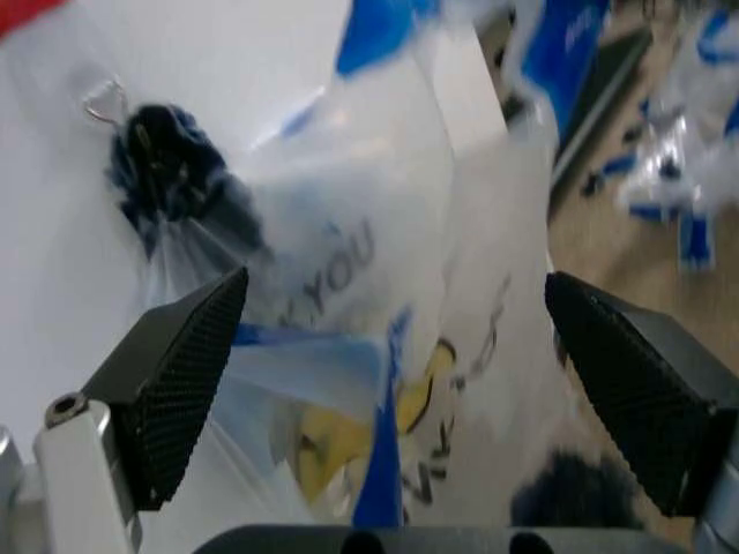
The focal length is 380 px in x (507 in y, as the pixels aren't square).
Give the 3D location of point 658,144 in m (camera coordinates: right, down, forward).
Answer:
(0.599, -0.208, 0.762)

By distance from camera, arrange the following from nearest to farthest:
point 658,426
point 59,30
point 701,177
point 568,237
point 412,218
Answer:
point 658,426 → point 59,30 → point 412,218 → point 701,177 → point 568,237

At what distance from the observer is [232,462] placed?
21.2cm

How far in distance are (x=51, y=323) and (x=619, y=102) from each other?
4.305ft

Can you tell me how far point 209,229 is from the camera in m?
0.226

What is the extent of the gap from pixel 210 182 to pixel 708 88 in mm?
930

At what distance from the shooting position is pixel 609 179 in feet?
3.043

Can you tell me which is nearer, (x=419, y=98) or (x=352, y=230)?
(x=352, y=230)

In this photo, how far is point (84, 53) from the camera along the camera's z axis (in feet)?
0.699

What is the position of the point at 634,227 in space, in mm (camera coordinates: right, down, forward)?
(576, -84, 800)

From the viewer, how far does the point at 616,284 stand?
0.746m

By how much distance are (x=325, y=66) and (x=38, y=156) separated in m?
0.230

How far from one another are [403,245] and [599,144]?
39.40 inches

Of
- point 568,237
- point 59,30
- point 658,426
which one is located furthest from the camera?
point 568,237

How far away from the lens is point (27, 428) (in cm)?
18.1

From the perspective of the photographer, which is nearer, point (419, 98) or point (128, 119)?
point (128, 119)

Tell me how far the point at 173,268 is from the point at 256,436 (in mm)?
90

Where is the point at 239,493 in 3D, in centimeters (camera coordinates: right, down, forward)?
(-7.2, 9.1, 21.0)

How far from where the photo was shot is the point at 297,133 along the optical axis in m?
0.314

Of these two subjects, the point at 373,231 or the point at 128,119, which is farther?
the point at 373,231

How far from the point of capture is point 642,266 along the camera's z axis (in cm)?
73.2

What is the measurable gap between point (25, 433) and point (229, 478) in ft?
0.319

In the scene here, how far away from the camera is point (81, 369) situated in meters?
0.197
